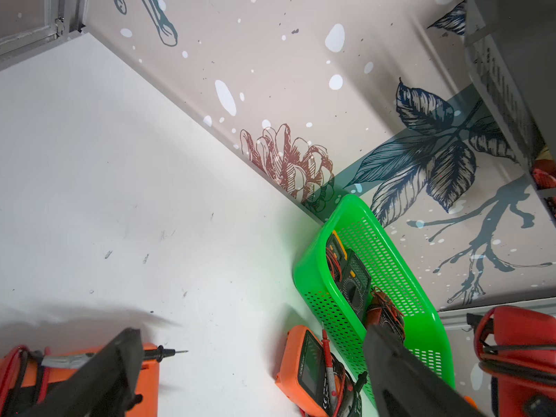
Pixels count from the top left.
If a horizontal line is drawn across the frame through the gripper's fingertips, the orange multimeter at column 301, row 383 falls below it.
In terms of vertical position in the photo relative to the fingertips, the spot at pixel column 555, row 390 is further down.
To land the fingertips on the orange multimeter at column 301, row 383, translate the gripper 0.058 meters right, 0.227 meters down and 0.102 meters forward.
